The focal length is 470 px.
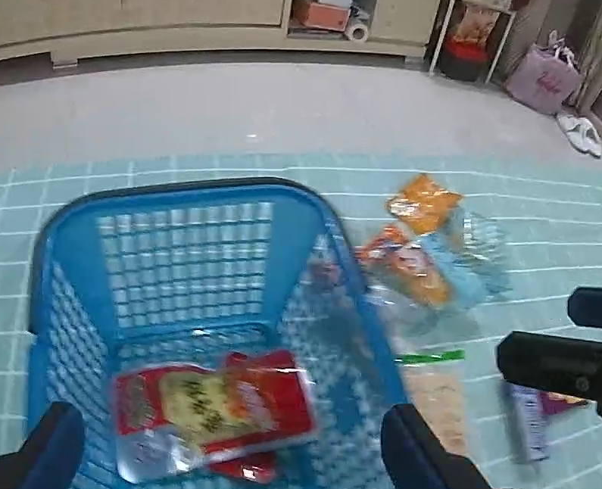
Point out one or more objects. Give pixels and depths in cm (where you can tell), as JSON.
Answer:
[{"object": "blue mesh basket", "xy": [177, 194]}, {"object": "red-and-yellow snack pack", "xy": [215, 403], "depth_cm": 30.1}]

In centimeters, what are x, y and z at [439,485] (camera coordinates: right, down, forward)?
(3.0, 4.8, 8.3)

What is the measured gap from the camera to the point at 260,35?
1.531 meters

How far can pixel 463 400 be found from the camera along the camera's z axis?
0.360m

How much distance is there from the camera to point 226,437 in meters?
0.289

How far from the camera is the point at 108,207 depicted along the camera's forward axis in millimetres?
268

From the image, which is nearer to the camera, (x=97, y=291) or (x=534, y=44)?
(x=97, y=291)

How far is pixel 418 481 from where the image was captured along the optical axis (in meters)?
0.091

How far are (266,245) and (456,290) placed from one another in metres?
0.195

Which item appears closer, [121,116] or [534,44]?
[121,116]

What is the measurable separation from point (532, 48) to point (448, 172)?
1.513 m

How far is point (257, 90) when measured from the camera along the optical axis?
143.0cm

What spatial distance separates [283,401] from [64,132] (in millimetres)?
1177

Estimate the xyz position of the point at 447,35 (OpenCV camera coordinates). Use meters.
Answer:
(0.599, -0.819, 1.641)

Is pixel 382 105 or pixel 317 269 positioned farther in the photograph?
pixel 382 105

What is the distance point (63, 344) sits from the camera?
232mm

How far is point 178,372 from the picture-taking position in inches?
12.28

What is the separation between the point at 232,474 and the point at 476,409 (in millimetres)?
210
